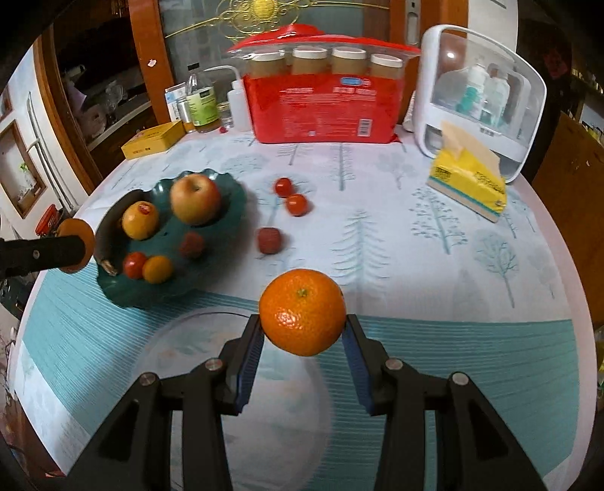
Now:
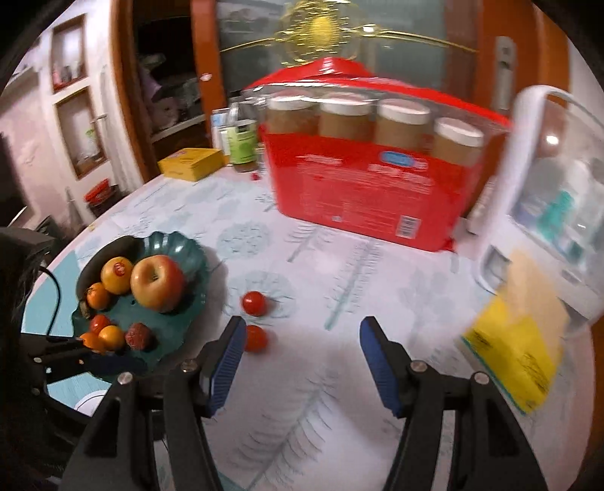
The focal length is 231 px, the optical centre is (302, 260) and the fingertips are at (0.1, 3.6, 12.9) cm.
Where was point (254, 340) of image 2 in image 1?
[296, 206]
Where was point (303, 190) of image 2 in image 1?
[285, 116]
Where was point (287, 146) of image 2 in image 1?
[270, 86]
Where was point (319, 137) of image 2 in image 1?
[293, 76]
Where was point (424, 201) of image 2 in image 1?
[373, 106]
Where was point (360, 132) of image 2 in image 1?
[322, 68]
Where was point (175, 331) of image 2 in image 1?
[225, 231]
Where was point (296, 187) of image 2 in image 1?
[279, 116]
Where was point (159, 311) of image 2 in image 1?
[203, 221]
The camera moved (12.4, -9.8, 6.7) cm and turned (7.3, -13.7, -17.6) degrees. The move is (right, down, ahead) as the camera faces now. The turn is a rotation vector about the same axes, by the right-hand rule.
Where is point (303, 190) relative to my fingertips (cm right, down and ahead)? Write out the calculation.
In image 1: (285, 116)
Lens distortion: large, but it has little effect on this depth
With the camera's turn undone = (285, 116) rotated by (-7.3, 13.7, 17.6) degrees = (378, 160)
Disparity in x = 378 - 303 = 75 px
Pixels from centre = 378 - 302 = 76 px
Depth = (focal length * move right - pixels from centre * move ahead) / disparity = (231 * 12.4 - 76 * 6.7) / 75 = (2864.4 - 509.2) / 75 = 2355.2 / 75 = 31.4 cm
Right of the camera: about 0.1 cm
Down from the camera: about -9.8 cm
Offset = (right, down, depth) - fingertips = (0.1, -9.8, 31.4) - (0.1, 3.6, 12.9) = (0.0, -13.4, 18.5) cm
Would closing now pinch that exact spot? no
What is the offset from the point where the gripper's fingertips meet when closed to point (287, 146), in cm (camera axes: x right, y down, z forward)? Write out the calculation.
In image 1: (270, 86)
Lens distortion: too large to triangulate
Depth: about 26.0 cm
Right of the camera: about -2.0 cm
Down from the camera: about -13.9 cm
Offset = (right, down, depth) - fingertips = (-2.0, -13.9, 26.0) - (0.1, 3.6, 12.9) = (-2.1, -17.5, 13.1) cm
Would closing now pinch that exact spot? no
